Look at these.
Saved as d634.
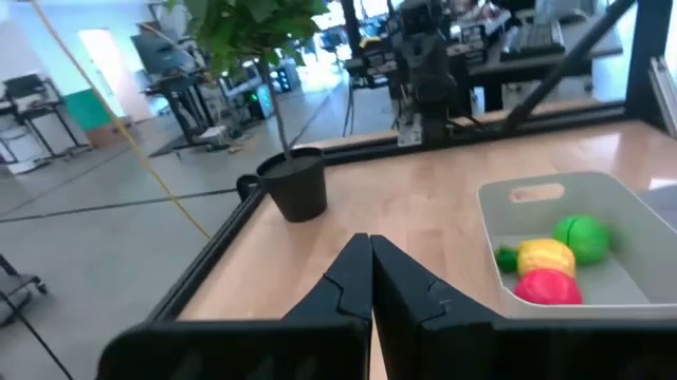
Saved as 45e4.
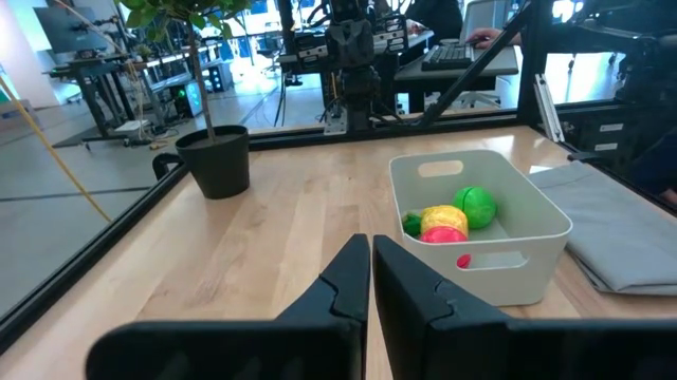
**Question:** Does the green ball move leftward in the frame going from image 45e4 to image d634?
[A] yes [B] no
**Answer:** B

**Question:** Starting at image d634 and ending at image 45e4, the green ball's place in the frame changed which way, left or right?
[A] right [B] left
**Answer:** B

